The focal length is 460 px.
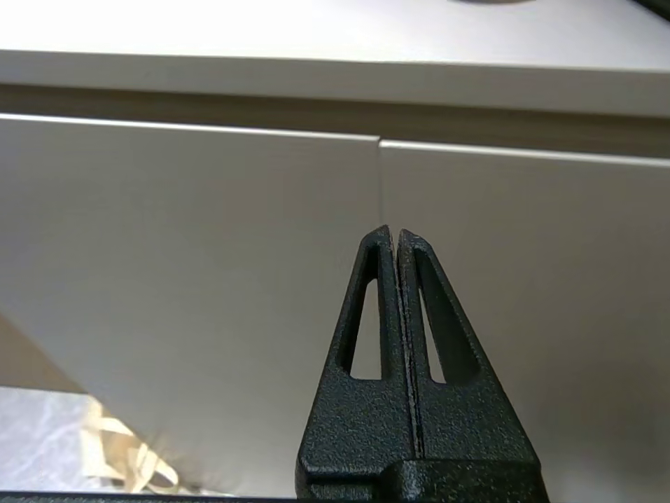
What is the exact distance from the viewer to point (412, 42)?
0.863ft

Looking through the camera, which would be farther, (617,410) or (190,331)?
(190,331)

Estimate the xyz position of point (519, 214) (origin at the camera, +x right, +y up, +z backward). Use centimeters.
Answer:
(12.2, 2.5, -29.5)

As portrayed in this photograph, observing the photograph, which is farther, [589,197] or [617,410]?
[617,410]

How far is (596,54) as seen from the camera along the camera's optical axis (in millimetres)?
235

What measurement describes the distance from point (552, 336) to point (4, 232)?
53.0 cm

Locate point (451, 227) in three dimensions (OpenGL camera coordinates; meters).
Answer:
(0.083, 0.017, -0.318)

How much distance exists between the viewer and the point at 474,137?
0.274m

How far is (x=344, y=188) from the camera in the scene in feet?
1.040

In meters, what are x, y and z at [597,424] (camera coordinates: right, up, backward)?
(0.273, -0.179, -0.454)

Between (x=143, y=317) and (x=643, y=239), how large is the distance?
489 mm

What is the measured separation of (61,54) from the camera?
309 mm

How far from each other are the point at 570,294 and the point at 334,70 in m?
0.235

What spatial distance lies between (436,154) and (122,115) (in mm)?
224

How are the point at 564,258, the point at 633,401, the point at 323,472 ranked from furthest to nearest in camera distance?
1. the point at 633,401
2. the point at 564,258
3. the point at 323,472

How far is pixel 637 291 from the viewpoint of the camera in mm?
315

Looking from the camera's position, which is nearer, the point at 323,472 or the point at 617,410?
the point at 323,472

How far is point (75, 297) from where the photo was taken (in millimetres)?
532

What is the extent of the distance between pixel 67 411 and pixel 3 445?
7.91 inches

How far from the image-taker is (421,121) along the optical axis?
277 mm

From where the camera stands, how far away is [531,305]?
13.91 inches

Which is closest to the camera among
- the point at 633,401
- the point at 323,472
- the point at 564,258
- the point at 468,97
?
the point at 323,472

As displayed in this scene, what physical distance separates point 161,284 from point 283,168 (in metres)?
0.223
